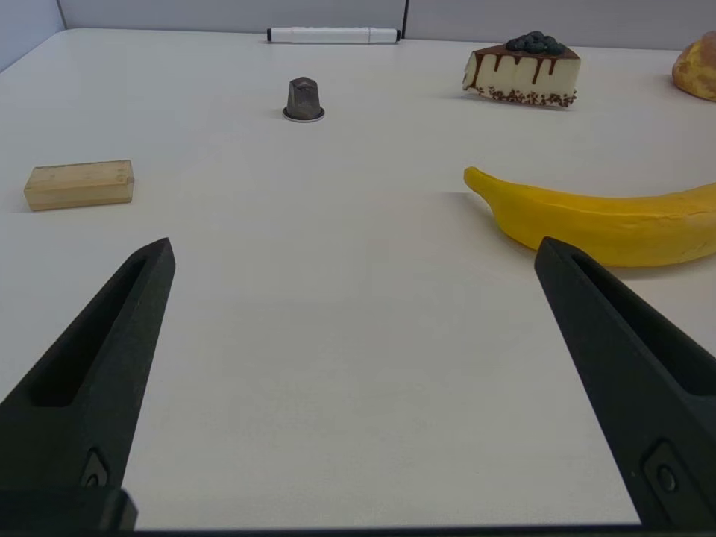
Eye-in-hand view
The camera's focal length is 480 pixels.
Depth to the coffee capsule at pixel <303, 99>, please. 390 mm
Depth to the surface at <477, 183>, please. 308 mm
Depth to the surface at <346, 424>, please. 192 mm
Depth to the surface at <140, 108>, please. 397 mm
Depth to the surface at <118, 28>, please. 552 mm
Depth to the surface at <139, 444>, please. 177 mm
